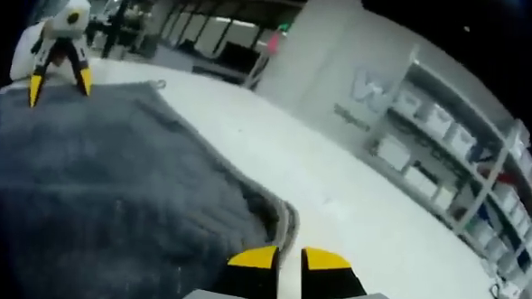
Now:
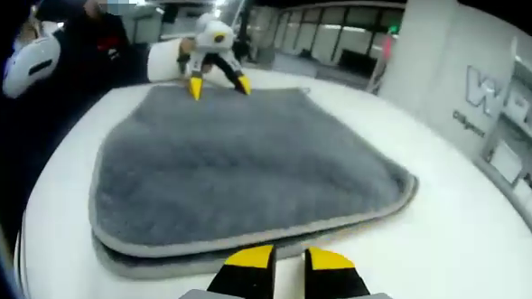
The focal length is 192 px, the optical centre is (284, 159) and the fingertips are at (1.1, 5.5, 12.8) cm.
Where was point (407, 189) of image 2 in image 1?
[280, 233]
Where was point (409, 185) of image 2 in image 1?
[283, 225]
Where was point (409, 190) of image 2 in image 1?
[283, 233]
